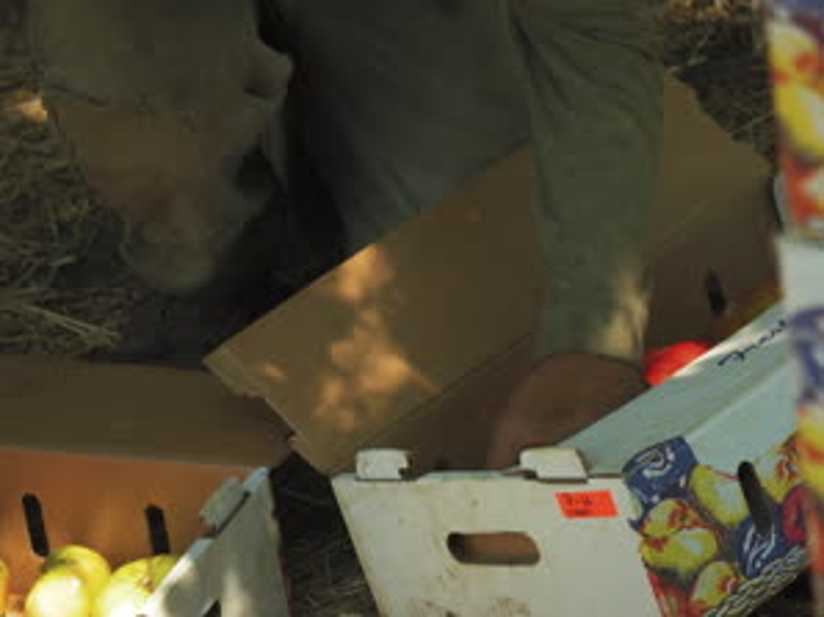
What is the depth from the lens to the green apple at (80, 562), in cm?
248.4
